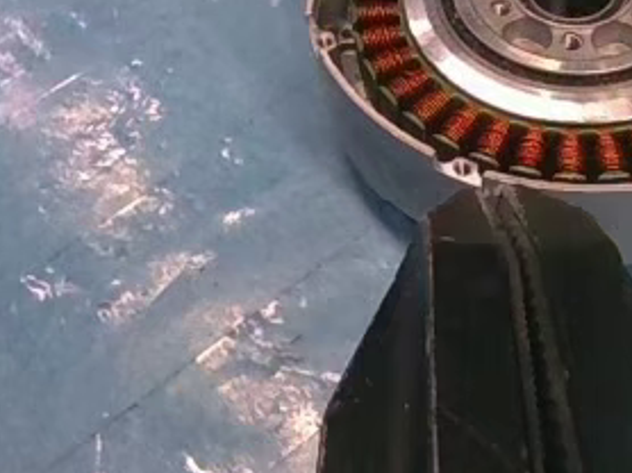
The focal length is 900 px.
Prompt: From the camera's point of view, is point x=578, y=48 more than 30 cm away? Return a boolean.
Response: false

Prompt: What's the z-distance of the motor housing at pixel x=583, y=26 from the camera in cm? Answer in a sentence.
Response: The camera's distance to the motor housing at pixel x=583, y=26 comes out to 14.8 cm.

